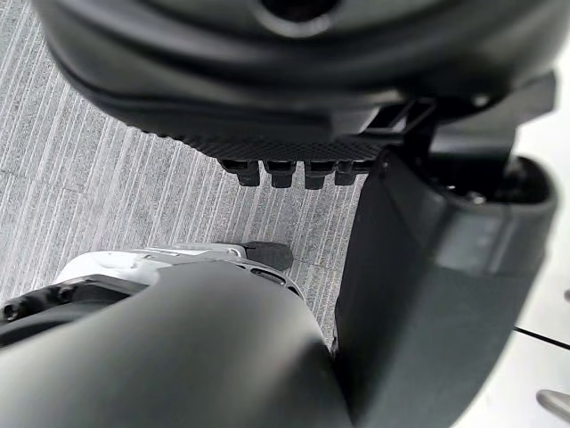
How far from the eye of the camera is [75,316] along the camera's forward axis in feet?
0.30

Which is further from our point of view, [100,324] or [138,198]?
[138,198]

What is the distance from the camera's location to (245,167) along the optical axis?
10.8 cm

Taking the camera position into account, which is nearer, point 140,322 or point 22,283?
point 140,322

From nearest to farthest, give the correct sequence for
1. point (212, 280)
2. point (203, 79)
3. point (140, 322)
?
point (203, 79) < point (140, 322) < point (212, 280)

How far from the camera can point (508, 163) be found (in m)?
0.05

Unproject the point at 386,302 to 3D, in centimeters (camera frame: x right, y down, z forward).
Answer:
(1.8, 1.5, 5.3)

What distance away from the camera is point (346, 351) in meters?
0.07

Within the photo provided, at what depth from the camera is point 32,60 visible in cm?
58.3

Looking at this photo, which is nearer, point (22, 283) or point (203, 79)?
point (203, 79)

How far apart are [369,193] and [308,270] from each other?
584 millimetres

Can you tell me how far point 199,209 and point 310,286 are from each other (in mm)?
316

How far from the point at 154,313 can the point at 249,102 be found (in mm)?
57

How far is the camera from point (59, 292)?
4.43 inches

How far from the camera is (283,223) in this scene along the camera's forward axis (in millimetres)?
626

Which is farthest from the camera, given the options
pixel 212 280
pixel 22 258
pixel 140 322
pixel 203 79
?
pixel 22 258

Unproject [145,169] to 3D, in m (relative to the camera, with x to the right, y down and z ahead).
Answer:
(-0.347, -0.132, 0.594)

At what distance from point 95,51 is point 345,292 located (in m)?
0.07

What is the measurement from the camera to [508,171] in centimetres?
4.7

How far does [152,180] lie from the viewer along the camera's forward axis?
1.953 ft

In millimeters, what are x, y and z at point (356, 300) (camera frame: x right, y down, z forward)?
(14, 17, 64)

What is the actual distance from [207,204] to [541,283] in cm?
57.5

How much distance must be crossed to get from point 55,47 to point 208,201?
0.59m
